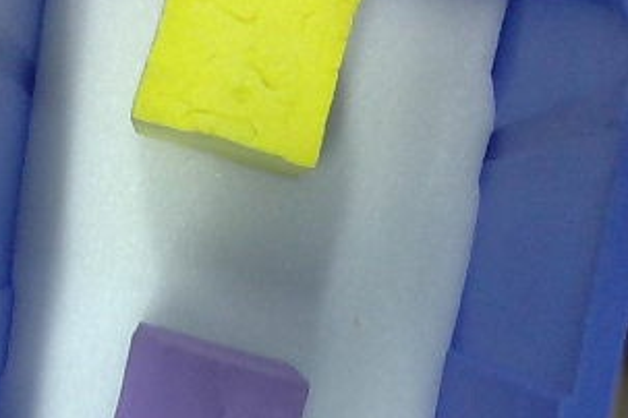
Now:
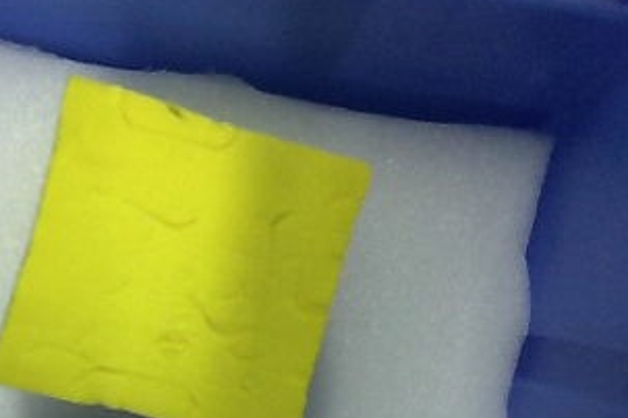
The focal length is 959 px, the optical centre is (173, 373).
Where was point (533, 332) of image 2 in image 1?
[496, 128]
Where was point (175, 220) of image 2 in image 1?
[244, 17]
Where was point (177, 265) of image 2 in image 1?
[245, 45]
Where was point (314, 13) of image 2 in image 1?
out of view
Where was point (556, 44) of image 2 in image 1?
out of view
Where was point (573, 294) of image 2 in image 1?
[518, 91]
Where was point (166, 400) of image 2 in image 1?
[238, 129]
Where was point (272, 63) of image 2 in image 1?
out of view
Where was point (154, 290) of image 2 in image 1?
[231, 61]
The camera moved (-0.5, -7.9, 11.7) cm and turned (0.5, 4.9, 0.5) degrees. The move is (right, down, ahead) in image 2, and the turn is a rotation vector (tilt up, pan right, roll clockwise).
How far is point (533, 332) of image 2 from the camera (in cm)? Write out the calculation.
In image 1: (496, 128)
Lens distortion: small
Without the rotation = (496, 128) rotated by (-0.5, -4.9, -0.5) degrees = (404, 140)
Shift in y = 140 - 332 = -192 px
Pixels from centre = 140 - 373 = -233 px
Depth = (focal length * move down - pixels from centre * move ahead) / shift = (959 * (-7.9) - (-233) * 11.7) / (-192) = (-7576.1 - (-2726.1)) / (-192) = -4850 / (-192) = 25.3 cm
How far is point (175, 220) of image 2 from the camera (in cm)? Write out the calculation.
In image 1: (244, 17)
Lens distortion: small
Without the rotation = (244, 17) rotated by (-0.5, -4.9, -0.5) degrees = (159, 27)
Shift in y = 27 - 220 = -193 px
Pixels from centre = 27 - 373 = -346 px
Depth = (focal length * move down - pixels from centre * move ahead) / shift = (959 * (-7.9) - (-346) * 11.7) / (-193) = (-7576.1 - (-4048.2)) / (-193) = -3527.9 / (-193) = 18.3 cm
